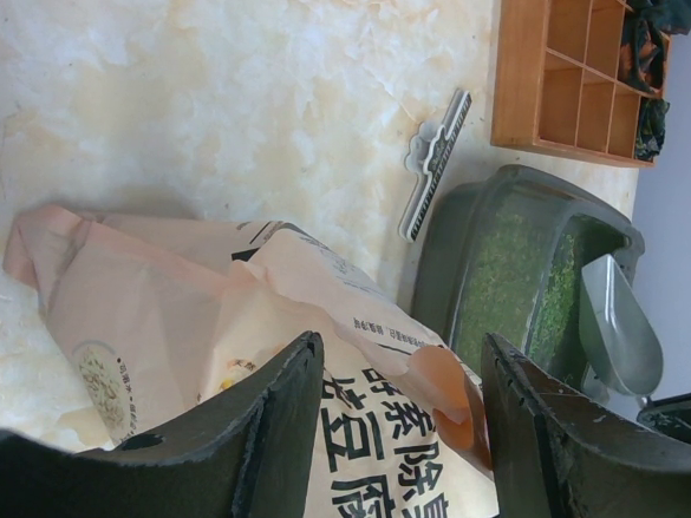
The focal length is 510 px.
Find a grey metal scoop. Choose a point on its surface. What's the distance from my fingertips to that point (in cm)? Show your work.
Where the fingertips would meet: at (401, 347), depth ≈ 14.9 cm
Grey metal scoop: at (620, 345), depth ≈ 49.8 cm
Ahead = object depth − fingertip depth = 49.8 − 14.9 = 34.9 cm
Right of the fingertips ≈ 21.4 cm
Down from the fingertips ≈ 4.4 cm
Distance = √(ahead² + right² + down²) = √(34.9² + 21.4² + 4.4²) = 41.2 cm
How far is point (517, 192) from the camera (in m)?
0.414
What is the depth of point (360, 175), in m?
0.399
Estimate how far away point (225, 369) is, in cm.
20.5
